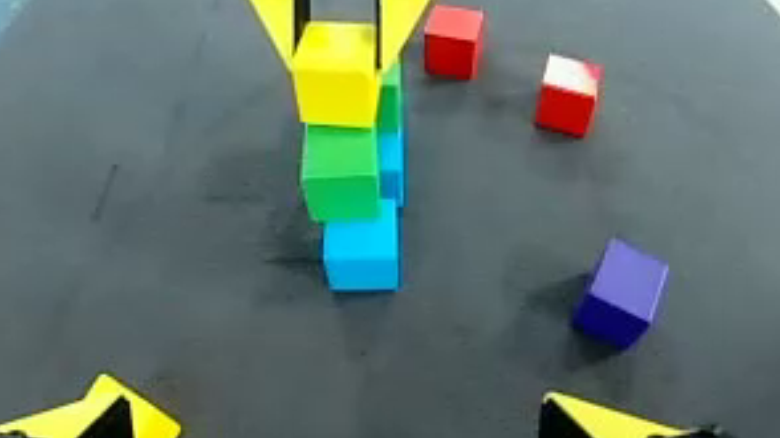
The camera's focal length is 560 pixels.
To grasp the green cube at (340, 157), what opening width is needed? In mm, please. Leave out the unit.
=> 30
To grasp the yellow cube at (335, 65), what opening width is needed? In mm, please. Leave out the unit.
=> 31
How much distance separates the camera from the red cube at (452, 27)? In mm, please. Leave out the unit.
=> 308
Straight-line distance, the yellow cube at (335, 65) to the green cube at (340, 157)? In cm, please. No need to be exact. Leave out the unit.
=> 4
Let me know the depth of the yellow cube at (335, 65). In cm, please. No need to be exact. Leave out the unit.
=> 20
